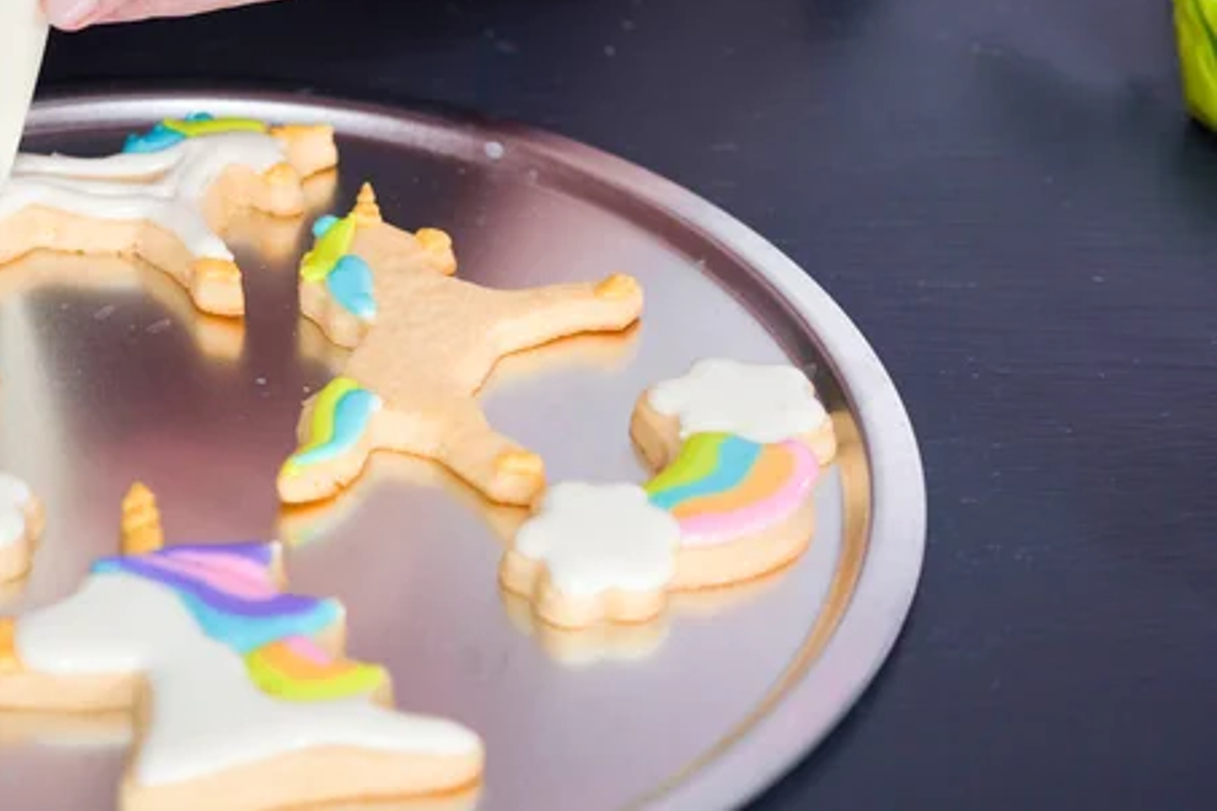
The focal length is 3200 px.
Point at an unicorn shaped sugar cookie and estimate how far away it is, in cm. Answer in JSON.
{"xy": [98, 202], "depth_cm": 71.1}
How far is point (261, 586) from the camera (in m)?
0.610
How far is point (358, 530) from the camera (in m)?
0.638
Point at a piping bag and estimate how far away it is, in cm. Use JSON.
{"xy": [1, 36], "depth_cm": 67.7}
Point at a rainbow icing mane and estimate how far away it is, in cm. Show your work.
Pixel: (256, 618)
Endpoints: (100, 559), (374, 691)
Apparent span = √((374 − 100)² + (691 − 559)²) = 304 px
Real span ≈ 5.7 cm
Depth = focal length × real span / apparent span = 3200 × 5.7 / 304 = 60.0 cm
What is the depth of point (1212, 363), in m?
0.711
